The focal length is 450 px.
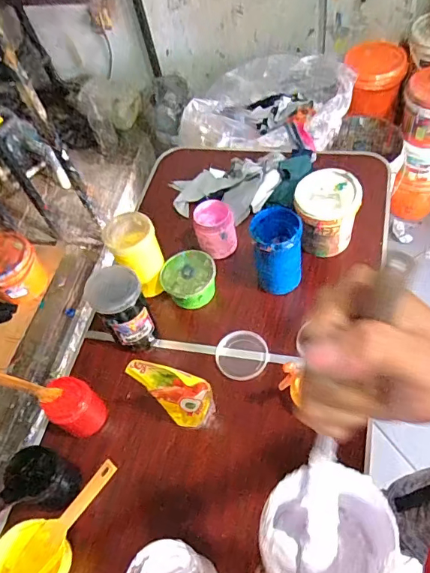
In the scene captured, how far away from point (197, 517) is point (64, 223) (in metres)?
1.544

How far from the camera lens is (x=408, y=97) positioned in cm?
155.8

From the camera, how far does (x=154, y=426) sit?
0.802m

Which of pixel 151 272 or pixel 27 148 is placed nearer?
pixel 151 272

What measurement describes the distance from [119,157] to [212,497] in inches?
69.98

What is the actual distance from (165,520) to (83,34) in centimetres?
206.6

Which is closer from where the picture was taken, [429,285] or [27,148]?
[429,285]

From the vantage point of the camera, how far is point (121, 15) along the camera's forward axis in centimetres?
202.1

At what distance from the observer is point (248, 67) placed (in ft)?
5.703

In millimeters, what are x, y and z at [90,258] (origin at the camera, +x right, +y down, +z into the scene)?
(-523, -101, 1965)

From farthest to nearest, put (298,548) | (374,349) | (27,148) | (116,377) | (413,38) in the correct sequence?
(27,148)
(413,38)
(116,377)
(298,548)
(374,349)

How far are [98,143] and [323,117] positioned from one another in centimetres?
106.3

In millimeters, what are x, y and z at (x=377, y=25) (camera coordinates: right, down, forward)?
(617, -959, 1817)

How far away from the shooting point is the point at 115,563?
681 millimetres

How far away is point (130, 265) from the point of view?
0.898 meters

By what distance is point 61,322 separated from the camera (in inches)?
70.02

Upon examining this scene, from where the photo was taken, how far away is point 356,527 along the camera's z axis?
1.140 feet

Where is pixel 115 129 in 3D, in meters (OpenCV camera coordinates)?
(-0.448, -0.698, 2.222)

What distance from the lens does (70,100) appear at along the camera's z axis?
2411 millimetres

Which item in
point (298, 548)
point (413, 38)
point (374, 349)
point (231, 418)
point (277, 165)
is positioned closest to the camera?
point (374, 349)

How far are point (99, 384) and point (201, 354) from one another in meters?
0.219

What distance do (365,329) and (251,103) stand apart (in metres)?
1.783

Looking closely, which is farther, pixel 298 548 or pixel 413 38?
pixel 413 38
